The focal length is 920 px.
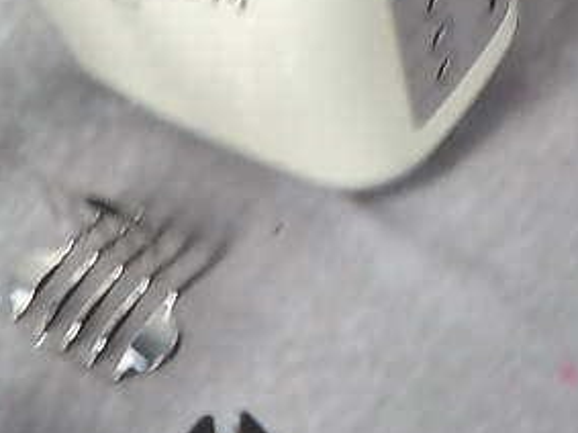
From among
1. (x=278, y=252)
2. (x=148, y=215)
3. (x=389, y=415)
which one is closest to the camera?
(x=389, y=415)

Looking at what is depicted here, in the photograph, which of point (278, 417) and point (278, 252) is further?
point (278, 252)

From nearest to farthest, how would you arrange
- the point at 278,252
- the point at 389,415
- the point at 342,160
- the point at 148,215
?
the point at 389,415 → the point at 342,160 → the point at 278,252 → the point at 148,215

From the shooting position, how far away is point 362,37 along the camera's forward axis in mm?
373

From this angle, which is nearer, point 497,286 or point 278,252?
point 497,286

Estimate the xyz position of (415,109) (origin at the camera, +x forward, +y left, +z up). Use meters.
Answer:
(0.426, -0.057, 0.049)

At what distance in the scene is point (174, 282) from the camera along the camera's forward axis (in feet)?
1.561

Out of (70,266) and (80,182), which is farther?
(80,182)

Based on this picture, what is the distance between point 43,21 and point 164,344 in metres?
0.269

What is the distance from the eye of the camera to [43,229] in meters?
0.515

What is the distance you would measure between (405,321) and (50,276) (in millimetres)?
196

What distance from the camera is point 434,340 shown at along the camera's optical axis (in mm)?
427

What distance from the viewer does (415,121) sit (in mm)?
431

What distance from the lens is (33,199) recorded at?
0.530 metres

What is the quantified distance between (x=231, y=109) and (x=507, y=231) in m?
0.145

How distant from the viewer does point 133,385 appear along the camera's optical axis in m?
0.450

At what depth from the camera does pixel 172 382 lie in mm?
445

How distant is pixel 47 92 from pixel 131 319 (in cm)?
18.3

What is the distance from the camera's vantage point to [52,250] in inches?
19.93

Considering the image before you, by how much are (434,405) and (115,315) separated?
0.169 metres

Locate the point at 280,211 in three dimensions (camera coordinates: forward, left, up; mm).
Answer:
(485, 4, 3)

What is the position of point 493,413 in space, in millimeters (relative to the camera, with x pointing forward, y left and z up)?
(402, -88, -86)

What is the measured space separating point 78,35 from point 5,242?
12.4cm
